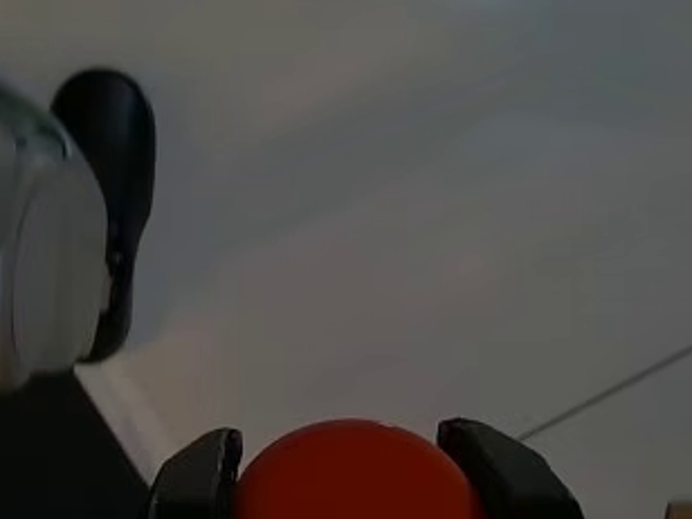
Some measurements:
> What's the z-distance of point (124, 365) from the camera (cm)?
Around 62.8 cm.
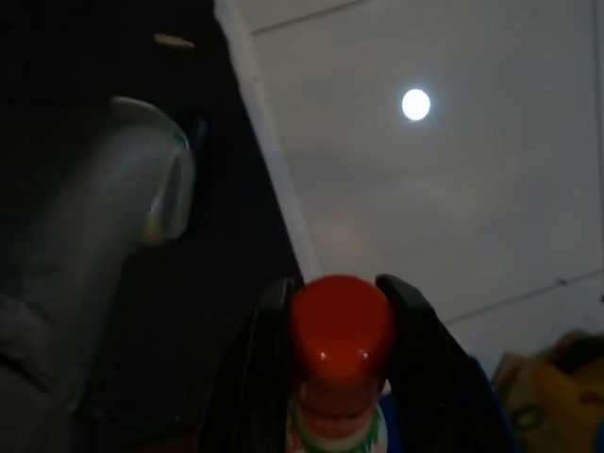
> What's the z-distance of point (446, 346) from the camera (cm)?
Around 7.3 cm.
